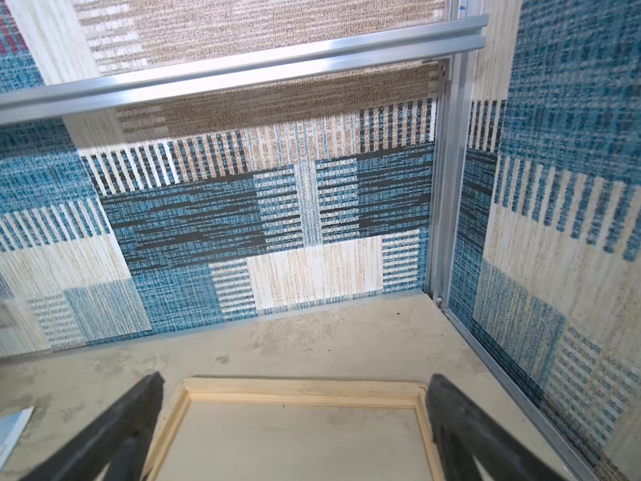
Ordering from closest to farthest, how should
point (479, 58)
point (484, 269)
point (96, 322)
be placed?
point (479, 58) < point (484, 269) < point (96, 322)

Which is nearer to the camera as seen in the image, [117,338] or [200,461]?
[200,461]

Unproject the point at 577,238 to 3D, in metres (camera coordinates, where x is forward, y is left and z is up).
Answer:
(0.298, -0.254, 0.002)

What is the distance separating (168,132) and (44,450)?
429 millimetres

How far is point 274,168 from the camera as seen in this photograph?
0.434 m

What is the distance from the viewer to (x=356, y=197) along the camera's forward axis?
0.476 meters

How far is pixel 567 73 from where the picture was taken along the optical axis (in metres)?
0.277

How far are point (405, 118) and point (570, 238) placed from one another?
252mm

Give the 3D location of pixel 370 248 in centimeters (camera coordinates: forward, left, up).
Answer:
(51.9, -9.1, -1.4)

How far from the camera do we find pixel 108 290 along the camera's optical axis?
0.461m

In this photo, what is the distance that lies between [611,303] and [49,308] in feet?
2.603

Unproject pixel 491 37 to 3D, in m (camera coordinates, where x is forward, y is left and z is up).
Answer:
(0.351, -0.207, 0.233)

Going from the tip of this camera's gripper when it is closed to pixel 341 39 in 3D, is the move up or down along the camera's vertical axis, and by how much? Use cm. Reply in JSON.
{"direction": "up", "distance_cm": 25.9}

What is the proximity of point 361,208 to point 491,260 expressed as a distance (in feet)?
0.667

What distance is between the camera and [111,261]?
0.444 metres

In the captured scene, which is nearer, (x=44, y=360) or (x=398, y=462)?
(x=398, y=462)

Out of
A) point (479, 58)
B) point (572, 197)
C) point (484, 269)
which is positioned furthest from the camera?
point (484, 269)

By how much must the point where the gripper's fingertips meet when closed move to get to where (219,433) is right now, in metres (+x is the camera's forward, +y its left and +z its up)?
(0.232, 0.116, -0.175)

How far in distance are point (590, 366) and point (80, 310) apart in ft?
2.443

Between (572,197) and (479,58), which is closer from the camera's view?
(572,197)

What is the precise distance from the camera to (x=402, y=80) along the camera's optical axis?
41.1 cm

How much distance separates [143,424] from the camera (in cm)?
7.9

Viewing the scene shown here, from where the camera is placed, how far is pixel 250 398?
1.187 feet

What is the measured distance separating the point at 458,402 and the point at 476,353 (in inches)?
15.17

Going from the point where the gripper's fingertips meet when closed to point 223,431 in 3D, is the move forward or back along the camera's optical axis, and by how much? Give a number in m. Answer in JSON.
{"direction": "forward", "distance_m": 0.233}

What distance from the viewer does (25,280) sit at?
1.404 ft

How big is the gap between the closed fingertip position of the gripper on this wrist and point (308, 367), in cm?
33.4
